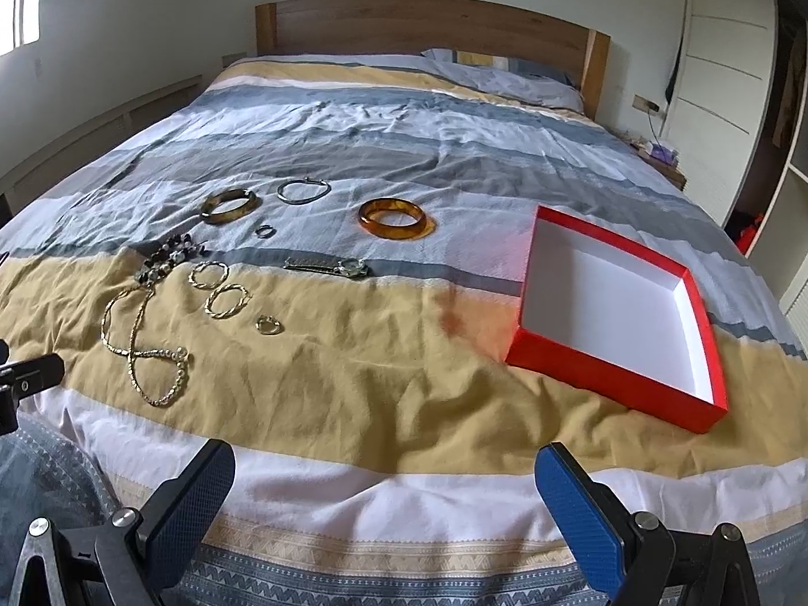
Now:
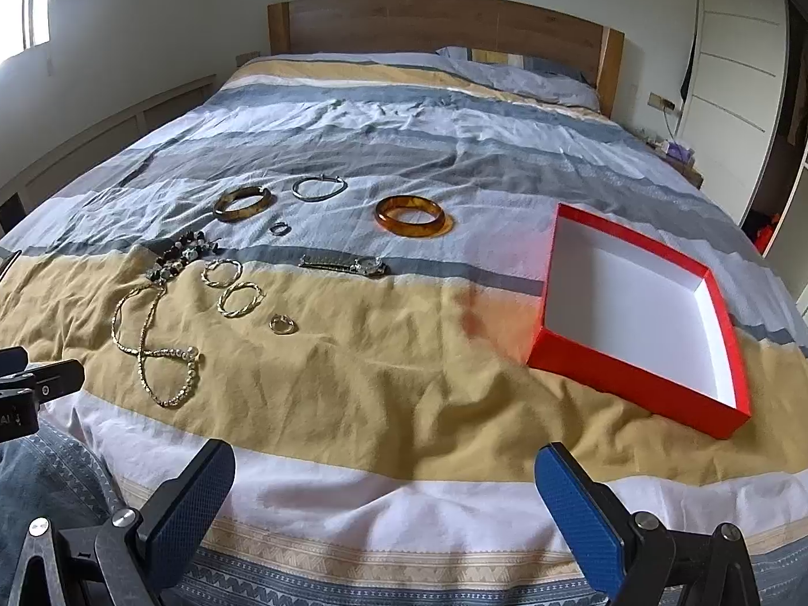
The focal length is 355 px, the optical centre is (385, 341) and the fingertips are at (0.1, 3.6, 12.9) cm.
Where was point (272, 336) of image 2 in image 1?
[258, 336]
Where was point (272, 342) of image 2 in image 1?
[258, 342]
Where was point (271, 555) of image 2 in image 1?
[261, 547]
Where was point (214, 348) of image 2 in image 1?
[203, 348]
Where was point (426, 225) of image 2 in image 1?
[408, 227]
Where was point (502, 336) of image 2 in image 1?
[481, 335]
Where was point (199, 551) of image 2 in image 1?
[197, 548]
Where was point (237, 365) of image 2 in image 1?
[225, 364]
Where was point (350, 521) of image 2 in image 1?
[336, 512]
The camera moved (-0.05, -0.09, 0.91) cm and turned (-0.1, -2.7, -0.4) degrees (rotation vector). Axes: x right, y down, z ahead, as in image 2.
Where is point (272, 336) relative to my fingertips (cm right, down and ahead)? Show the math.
Same point in image 1: (258, 336)
Lens distortion: small
With the camera's turn undone = (258, 336) rotated by (0.1, 2.7, 0.4) degrees = (277, 335)
Disparity in x = 277 - 272 = 5 px, too small to triangulate
Depth: about 24.1 cm
Right of the camera: about -8.0 cm
Down from the camera: about -0.3 cm
From the fingertips = (right, down, depth) - fingertips = (-8.0, -0.3, 24.1) - (0.1, 3.6, 12.9) = (-8.1, -3.9, 11.2) cm
Would the fingertips close on that exact spot? no
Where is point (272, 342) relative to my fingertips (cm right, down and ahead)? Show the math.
Same point in image 1: (258, 342)
Lens distortion: small
With the camera's turn undone = (258, 342) rotated by (0.1, 2.7, 0.4) degrees = (277, 341)
Disparity in x = 277 - 272 = 5 px, too small to triangulate
Depth: about 23.4 cm
Right of the camera: about -7.7 cm
Down from the camera: about 0.1 cm
From the fingertips = (right, down, depth) - fingertips = (-7.7, 0.1, 23.4) - (0.1, 3.6, 12.9) = (-7.8, -3.5, 10.5) cm
Would the fingertips close on that exact spot? no
